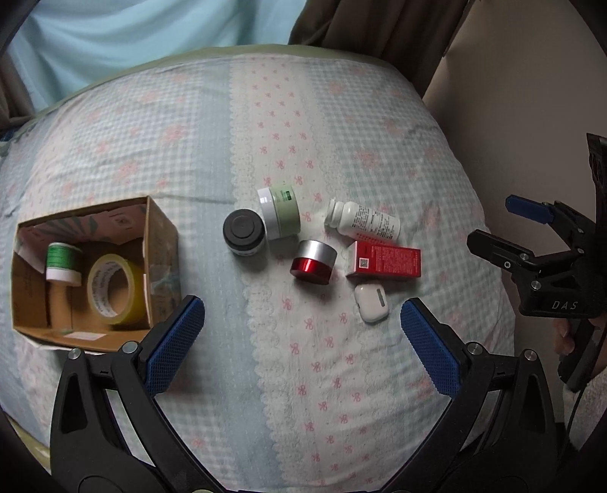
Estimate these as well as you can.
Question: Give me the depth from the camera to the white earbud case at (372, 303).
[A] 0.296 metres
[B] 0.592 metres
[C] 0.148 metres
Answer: [A]

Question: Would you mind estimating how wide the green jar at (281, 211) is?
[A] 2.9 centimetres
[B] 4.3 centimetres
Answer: [B]

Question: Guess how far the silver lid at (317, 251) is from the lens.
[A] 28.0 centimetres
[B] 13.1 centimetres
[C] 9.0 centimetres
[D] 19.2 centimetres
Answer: [A]

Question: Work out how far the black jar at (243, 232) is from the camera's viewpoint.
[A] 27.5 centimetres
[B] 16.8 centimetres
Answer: [A]

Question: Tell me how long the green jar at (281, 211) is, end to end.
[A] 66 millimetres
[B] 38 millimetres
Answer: [A]

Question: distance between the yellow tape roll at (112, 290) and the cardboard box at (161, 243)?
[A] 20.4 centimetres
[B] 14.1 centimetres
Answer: [B]

